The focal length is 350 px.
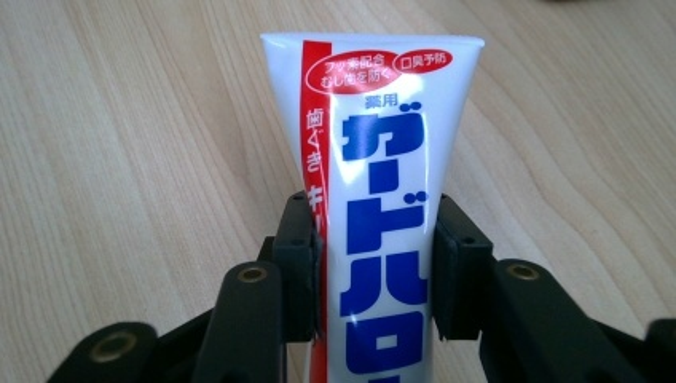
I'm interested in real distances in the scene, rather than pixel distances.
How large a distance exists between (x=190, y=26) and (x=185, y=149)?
58 mm

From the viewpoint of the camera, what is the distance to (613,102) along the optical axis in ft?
0.51

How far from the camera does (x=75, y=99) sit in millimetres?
142

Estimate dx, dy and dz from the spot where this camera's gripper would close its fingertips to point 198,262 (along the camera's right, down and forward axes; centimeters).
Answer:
(-6.1, 2.0, 1.9)

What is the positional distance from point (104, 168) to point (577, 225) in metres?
0.19

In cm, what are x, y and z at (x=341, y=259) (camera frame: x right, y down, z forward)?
(0.1, 1.5, 7.9)

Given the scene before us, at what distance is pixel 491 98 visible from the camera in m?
0.15

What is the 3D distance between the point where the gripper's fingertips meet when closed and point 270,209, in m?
0.04

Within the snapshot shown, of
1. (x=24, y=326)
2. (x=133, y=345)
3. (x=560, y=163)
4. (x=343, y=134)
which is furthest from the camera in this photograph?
(x=560, y=163)

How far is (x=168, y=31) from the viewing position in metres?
0.15

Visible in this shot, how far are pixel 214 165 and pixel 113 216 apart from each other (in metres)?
0.04

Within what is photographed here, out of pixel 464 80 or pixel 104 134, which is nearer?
pixel 464 80

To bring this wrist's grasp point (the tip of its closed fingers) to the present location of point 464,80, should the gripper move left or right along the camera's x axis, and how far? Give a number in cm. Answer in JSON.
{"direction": "right", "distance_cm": 1.8}

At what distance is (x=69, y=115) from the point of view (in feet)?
0.46

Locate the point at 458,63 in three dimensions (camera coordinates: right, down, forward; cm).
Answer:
(2.5, -2.7, 7.2)

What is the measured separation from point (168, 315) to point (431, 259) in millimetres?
100

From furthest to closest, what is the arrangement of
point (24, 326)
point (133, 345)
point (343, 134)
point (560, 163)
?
1. point (560, 163)
2. point (24, 326)
3. point (343, 134)
4. point (133, 345)

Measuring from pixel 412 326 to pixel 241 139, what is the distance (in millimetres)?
99

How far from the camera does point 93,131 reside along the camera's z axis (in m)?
0.14

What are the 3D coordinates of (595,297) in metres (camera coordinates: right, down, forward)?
(0.103, 0.042, 0.137)

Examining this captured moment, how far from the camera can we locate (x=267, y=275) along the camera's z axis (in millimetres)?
68

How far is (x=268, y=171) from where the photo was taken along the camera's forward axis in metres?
0.14

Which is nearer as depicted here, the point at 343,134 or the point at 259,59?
the point at 343,134

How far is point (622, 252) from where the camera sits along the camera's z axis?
0.14 meters

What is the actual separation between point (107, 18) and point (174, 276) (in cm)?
11.7

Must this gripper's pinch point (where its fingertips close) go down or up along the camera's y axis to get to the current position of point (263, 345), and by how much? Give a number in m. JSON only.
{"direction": "down", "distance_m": 0.016}

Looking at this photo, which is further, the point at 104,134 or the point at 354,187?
the point at 104,134
